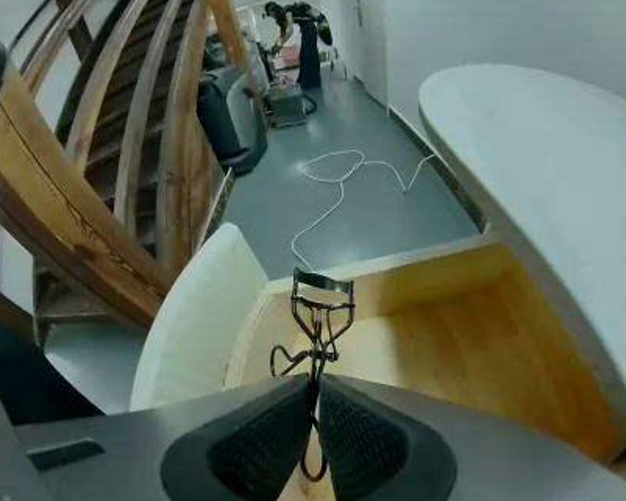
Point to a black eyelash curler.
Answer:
[316,319]

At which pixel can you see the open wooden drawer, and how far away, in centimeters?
(483, 358), 22.2 centimeters

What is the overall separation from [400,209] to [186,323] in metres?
1.201

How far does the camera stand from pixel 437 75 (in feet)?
0.615

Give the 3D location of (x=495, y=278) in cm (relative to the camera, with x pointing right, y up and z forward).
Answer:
(22.5, -3.2, 24.5)

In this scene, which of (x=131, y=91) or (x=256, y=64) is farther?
(x=256, y=64)

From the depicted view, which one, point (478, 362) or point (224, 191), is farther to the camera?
point (224, 191)

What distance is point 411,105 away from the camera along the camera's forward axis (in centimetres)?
151.6

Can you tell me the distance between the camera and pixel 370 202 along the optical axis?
1255 millimetres

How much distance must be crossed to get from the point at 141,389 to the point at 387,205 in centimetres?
126.0

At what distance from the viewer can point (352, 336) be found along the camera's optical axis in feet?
0.876

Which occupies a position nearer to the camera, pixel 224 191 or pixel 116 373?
pixel 116 373

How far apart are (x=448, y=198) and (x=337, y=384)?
52.39 inches

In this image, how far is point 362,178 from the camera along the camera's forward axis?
4.620ft

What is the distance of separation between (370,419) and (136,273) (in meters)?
0.639

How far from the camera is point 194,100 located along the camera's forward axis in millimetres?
1168

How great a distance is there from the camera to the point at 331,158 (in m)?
1.635

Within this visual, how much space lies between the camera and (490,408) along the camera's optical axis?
0.601 ft

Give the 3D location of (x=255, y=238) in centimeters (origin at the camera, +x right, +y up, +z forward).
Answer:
(-30.3, 6.7, 122.1)
